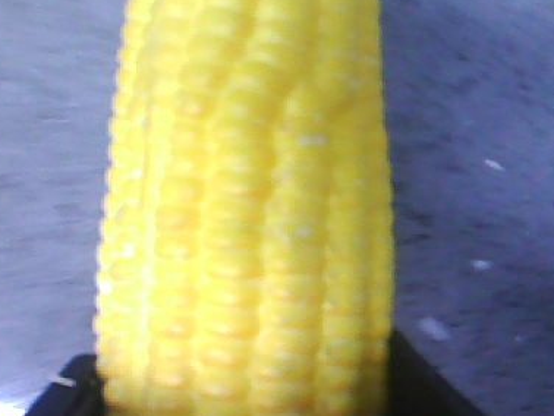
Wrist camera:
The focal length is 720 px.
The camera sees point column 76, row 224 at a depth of 20.7 centimeters.
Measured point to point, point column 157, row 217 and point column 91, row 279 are 11.4 centimeters apart.
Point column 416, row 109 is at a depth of 21.2 centimeters.
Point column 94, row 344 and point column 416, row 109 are 11.5 centimeters apart.
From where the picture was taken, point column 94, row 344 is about 20.3 centimeters away.
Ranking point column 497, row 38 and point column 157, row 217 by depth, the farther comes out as point column 497, row 38.
